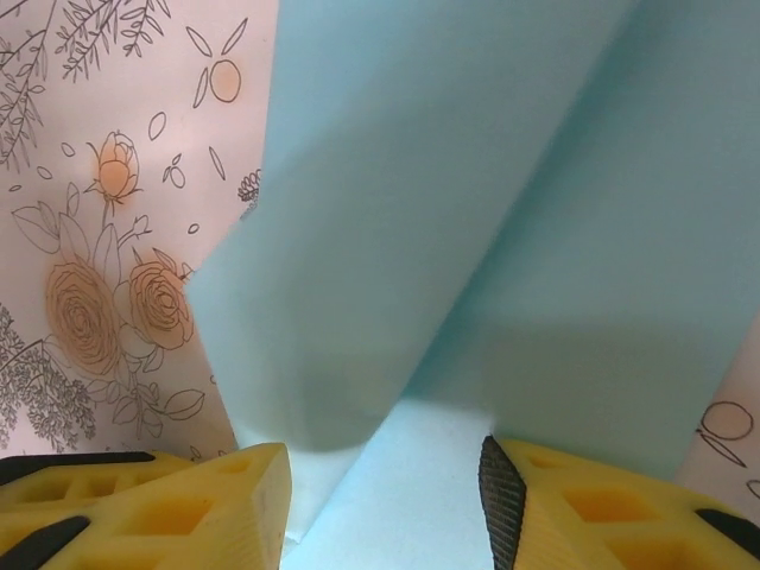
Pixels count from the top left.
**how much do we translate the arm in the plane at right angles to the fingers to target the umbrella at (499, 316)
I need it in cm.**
not found

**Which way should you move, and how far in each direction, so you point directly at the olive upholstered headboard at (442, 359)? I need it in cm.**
olive upholstered headboard not visible

